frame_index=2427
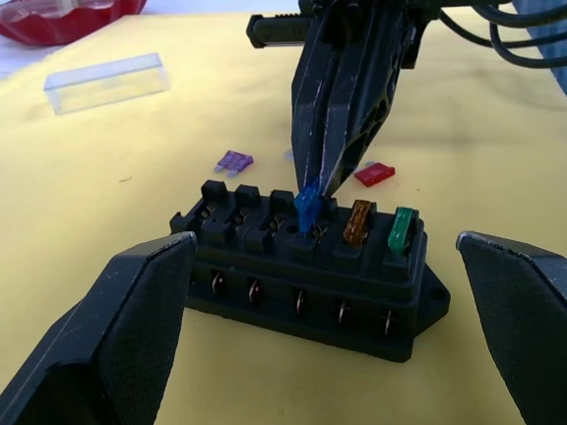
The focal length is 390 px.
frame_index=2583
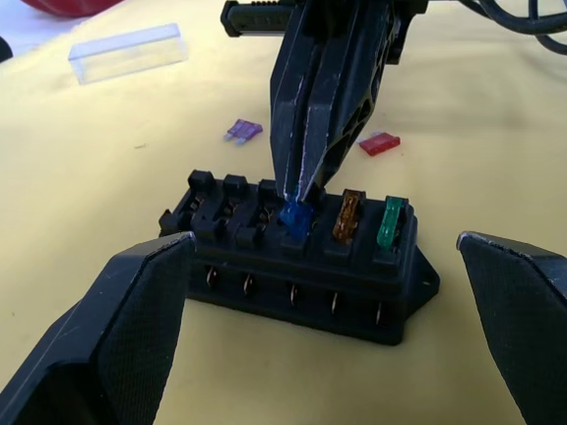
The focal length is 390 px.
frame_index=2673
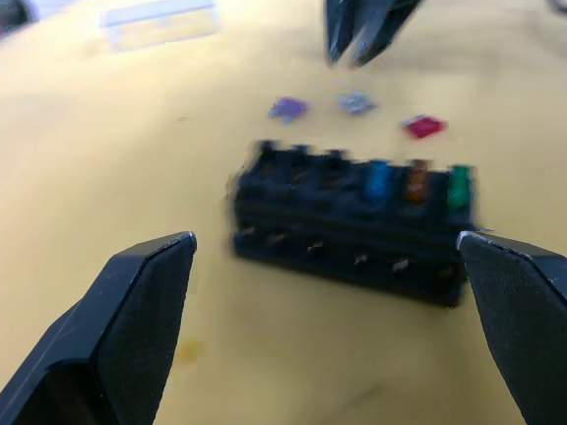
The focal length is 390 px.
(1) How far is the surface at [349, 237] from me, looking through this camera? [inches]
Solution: 5.7
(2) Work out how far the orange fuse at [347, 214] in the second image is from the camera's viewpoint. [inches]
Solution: 5.1
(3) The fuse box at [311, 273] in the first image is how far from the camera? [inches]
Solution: 5.1
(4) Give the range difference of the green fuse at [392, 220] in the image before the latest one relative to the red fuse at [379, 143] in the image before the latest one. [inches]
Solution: -3.6
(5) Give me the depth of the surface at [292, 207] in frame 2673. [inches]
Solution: 5.9
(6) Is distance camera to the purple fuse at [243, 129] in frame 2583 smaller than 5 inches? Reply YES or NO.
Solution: NO
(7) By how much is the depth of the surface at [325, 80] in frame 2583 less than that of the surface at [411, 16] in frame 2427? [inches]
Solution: 1.1
